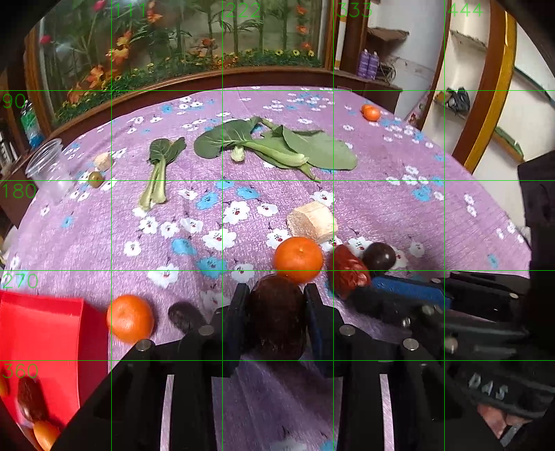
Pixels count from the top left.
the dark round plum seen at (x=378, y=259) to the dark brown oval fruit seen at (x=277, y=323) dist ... 8.8 centimetres
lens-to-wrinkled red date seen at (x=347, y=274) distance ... 13.1 centimetres
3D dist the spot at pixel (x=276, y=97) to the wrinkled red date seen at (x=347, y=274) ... 46.9 centimetres
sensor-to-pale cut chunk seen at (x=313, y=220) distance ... 15.2 centimetres
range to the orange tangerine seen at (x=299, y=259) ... 13.5 centimetres
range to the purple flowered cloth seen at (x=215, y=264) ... 15.5 centimetres
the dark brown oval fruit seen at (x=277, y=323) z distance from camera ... 10.0 centimetres
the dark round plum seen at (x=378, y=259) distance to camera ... 14.1 centimetres
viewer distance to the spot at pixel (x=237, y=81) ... 93.7 centimetres
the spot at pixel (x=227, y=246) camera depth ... 16.7 centimetres
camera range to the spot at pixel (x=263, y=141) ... 26.1 centimetres
